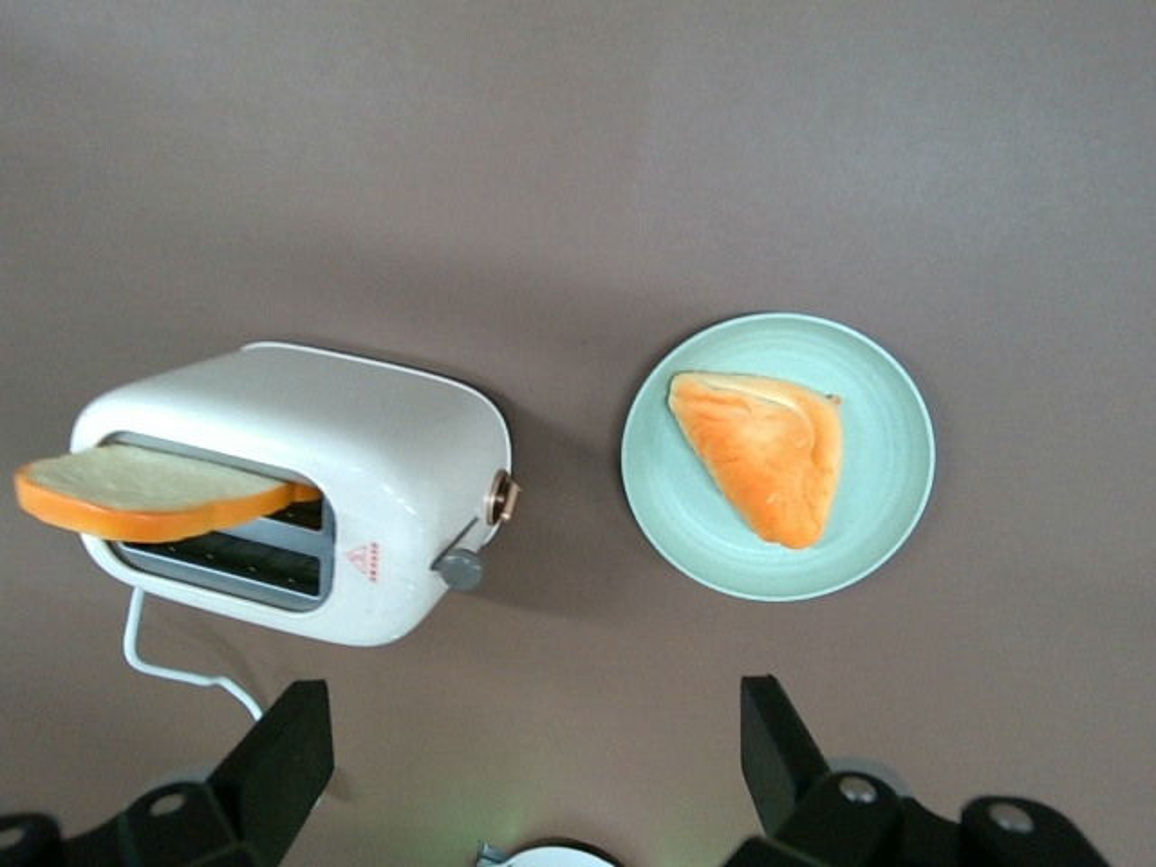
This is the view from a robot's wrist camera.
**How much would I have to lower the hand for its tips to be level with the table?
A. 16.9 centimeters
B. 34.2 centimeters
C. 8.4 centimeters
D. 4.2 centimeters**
B.

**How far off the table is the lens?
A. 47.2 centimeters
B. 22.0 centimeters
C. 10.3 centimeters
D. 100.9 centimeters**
A.

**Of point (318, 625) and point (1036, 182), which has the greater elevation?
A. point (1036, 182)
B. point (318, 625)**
B.

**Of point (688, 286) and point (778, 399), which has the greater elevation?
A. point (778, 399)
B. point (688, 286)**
A.

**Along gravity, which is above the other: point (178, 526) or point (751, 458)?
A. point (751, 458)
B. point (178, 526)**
B.

